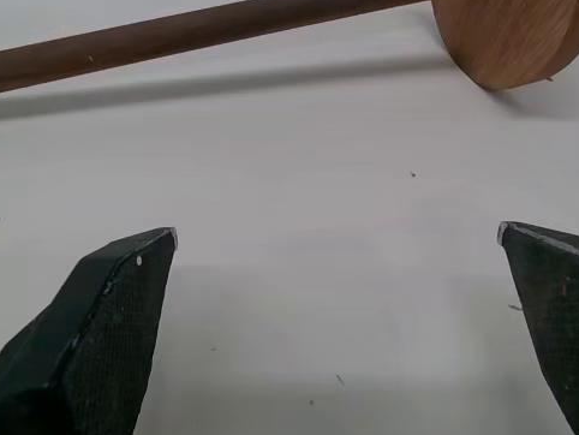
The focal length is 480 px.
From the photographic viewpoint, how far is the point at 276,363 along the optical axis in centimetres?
11.2

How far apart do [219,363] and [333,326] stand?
0.100 ft

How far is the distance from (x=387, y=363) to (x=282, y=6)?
11.7 centimetres

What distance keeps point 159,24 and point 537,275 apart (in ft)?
0.43

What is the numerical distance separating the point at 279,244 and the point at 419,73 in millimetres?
116

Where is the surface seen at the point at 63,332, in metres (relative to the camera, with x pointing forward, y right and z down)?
(0.064, -0.030, 0.015)

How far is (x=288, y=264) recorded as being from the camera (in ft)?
0.43

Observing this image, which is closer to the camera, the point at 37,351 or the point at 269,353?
the point at 37,351

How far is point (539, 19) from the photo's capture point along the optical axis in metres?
0.15

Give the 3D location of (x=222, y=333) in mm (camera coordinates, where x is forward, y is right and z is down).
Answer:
(113, -16, 27)

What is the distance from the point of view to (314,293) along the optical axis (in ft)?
0.41

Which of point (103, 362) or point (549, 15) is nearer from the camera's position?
point (103, 362)

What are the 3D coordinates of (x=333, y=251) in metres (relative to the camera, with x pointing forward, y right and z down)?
(0.135, 0.013, 0.010)

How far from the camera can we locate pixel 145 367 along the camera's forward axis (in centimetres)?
8.5

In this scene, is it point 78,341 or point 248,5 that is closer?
point 78,341

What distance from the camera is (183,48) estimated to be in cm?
15.5

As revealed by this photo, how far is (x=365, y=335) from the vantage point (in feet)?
0.40

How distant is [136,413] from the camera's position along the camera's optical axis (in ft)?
0.26

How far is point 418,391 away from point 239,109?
4.44 inches

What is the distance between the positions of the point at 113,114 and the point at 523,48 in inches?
5.84

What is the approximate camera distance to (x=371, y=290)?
5.05 inches

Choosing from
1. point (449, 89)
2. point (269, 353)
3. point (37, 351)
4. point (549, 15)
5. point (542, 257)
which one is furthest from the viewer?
point (449, 89)

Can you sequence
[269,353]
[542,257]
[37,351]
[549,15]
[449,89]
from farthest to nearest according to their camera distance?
1. [449,89]
2. [549,15]
3. [269,353]
4. [542,257]
5. [37,351]
